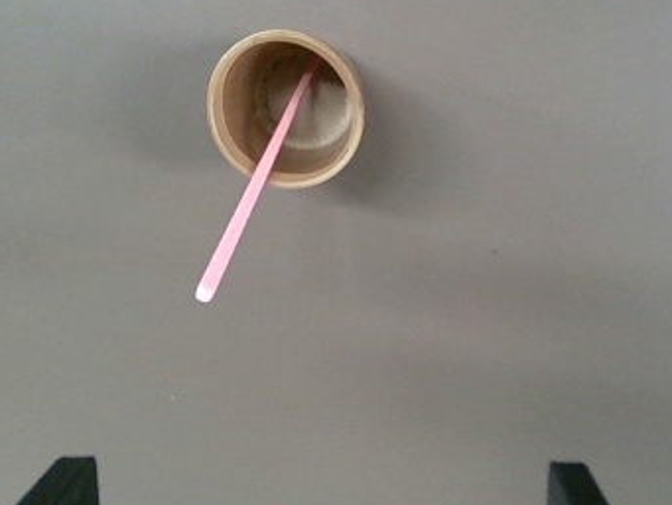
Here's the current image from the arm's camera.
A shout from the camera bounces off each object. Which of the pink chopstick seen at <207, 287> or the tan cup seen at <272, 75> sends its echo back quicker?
the pink chopstick
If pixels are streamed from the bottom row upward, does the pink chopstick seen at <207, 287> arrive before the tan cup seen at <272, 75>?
yes
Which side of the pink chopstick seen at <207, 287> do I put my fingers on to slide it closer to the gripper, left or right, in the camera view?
left
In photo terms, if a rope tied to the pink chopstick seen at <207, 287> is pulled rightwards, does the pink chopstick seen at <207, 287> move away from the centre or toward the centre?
toward the centre
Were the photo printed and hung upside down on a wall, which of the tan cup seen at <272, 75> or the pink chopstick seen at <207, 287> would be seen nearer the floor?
the tan cup
